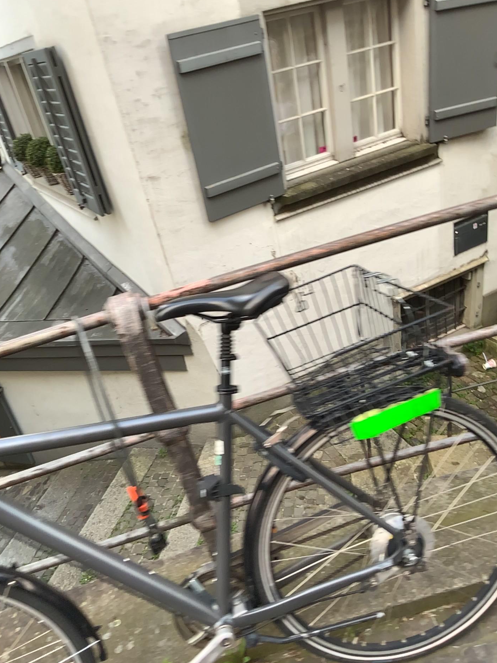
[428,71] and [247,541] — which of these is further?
[428,71]

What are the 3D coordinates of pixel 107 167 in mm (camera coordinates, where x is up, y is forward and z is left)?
(1214, 4185, 1045)

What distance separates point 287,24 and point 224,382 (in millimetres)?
3712

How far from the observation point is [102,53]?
3.39 meters

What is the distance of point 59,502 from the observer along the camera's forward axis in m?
4.81

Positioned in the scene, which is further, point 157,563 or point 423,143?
point 423,143

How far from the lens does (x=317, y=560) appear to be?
1502 millimetres

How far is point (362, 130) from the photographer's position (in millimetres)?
4733

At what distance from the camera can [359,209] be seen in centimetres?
460

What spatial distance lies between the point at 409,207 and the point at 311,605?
3.68 metres

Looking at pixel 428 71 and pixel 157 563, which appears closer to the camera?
pixel 157 563

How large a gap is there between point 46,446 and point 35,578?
1.10 feet

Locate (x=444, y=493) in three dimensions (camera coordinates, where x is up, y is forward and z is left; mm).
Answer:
(-510, 1777, -615)

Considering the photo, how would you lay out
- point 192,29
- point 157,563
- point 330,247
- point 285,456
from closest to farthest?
point 330,247 → point 285,456 → point 157,563 → point 192,29

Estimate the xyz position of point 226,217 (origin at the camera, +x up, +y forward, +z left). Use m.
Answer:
(0.82, 4.08, 0.16)

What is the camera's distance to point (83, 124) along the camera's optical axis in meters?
4.26

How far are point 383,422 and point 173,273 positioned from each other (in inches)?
133

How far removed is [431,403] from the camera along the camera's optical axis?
3.47 ft

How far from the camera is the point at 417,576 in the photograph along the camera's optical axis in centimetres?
155

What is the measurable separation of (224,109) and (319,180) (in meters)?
1.03

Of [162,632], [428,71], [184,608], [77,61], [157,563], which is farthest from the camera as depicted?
[428,71]

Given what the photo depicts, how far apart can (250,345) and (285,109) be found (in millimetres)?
1871

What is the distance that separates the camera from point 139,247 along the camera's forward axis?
4.39 m
